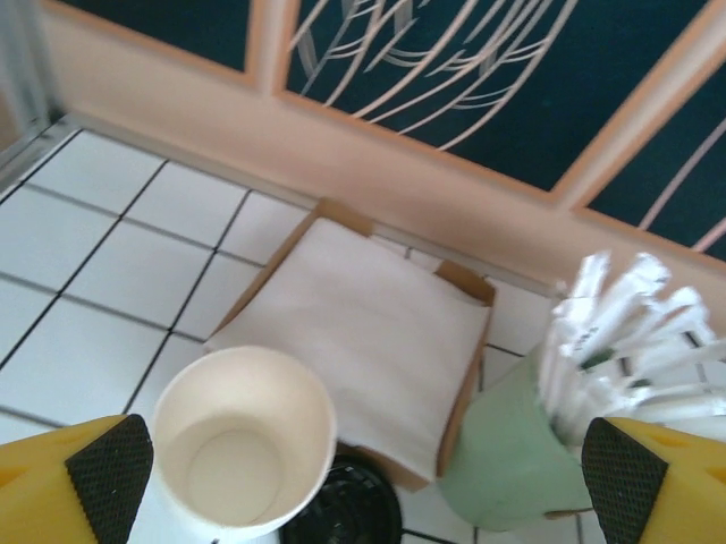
Sideways direction for the cream cup @ (244, 453) to reach alignment with the gripper, in image terms: right.
The way the napkin tray @ (374, 329) must go, vertically in the frame, to land at the cream cup @ (244, 453) is down.
Compared with the cream cup @ (244, 453), the napkin tray @ (374, 329) sits to the right in the photo.
Along the image's vertical axis, the loose black lid @ (340, 516) is displaced from the napkin tray @ (374, 329) in this direction: down.
The gripper lines up with the loose black lid @ (340, 516) by moving to the left.
